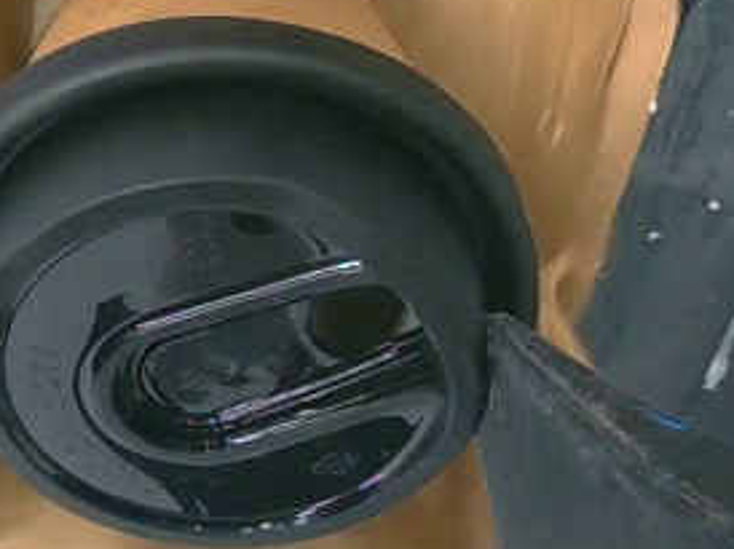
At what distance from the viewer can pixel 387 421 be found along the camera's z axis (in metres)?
0.14

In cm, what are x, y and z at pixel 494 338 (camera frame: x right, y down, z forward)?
(1.5, 0.8, 13.4)

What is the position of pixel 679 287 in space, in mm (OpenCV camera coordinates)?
(122, 4, 436)

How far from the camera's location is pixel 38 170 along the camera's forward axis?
12.4 centimetres

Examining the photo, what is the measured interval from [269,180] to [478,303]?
32 millimetres

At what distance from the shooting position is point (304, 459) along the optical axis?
0.15 m

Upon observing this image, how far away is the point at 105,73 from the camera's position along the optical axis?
0.400 feet

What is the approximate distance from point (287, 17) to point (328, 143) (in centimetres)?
2.7

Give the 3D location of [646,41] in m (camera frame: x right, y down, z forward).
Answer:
(0.047, -0.040, 0.183)

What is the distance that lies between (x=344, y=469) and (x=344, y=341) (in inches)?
0.85

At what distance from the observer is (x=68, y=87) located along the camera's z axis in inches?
4.80

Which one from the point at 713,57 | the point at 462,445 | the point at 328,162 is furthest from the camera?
the point at 713,57

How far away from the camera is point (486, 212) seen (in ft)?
0.46

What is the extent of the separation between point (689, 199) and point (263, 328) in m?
0.33

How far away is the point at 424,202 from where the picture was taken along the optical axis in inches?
5.18

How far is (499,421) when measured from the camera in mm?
131

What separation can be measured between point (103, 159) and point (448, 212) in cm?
4.4

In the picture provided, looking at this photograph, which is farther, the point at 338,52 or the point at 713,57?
the point at 713,57

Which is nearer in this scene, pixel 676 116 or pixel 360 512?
pixel 360 512

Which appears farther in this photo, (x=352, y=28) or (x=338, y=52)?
(x=352, y=28)

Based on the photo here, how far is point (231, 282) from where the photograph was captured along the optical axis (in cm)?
12.9

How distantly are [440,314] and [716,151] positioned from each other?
0.32 metres

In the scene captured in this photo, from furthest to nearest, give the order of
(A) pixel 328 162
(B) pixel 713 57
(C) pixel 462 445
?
(B) pixel 713 57 > (C) pixel 462 445 > (A) pixel 328 162
